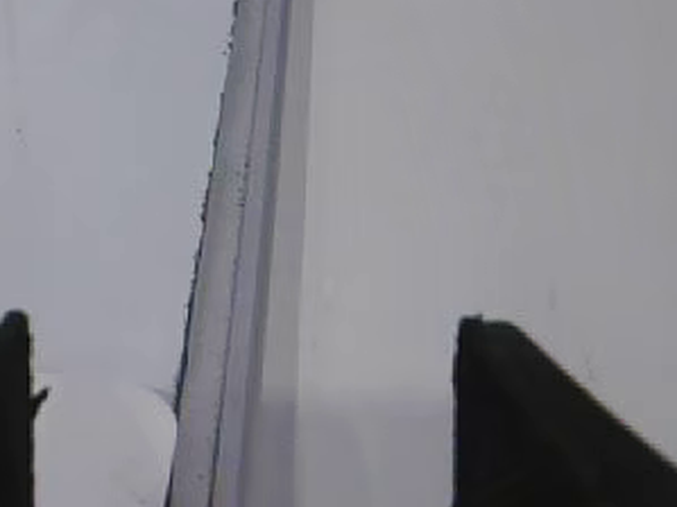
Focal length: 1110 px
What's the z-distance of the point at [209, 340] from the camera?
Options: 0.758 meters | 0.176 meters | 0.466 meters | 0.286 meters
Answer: 0.286 meters
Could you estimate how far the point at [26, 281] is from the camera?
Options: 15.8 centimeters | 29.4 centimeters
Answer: 29.4 centimeters
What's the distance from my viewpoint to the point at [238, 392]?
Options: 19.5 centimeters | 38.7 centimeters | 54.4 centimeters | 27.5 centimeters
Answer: 27.5 centimeters
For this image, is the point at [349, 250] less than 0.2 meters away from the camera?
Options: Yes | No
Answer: No
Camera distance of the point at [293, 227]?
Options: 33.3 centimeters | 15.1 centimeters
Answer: 33.3 centimeters
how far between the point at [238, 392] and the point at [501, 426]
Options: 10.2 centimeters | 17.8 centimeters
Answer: 17.8 centimeters
